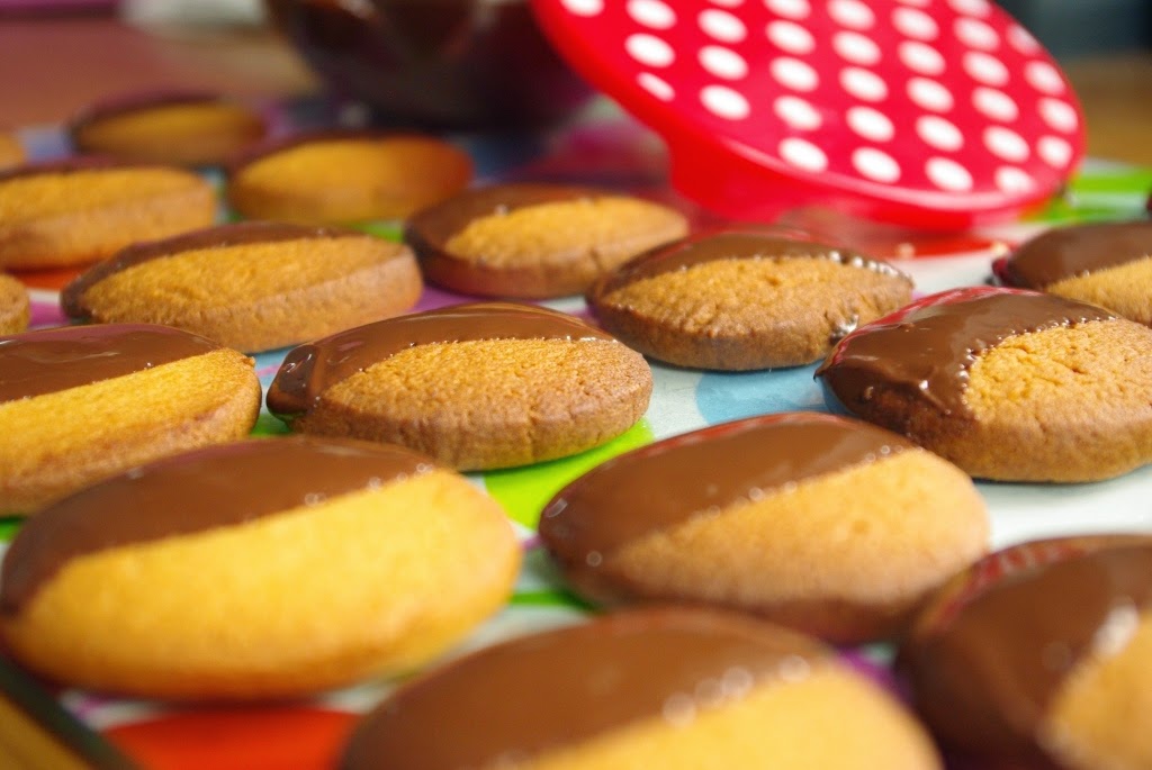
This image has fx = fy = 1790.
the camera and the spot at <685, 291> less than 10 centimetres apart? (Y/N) N
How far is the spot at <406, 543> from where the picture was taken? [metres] The camera is 0.22 metres from the spot at <406, 543>.
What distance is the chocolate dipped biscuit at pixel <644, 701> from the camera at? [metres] Depth: 0.19 metres.
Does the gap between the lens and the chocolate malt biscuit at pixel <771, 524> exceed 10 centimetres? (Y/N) Y
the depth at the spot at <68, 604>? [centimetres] Looks like 21 centimetres.
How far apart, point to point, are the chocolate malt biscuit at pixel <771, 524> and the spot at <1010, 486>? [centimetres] That's roughly 5 centimetres.
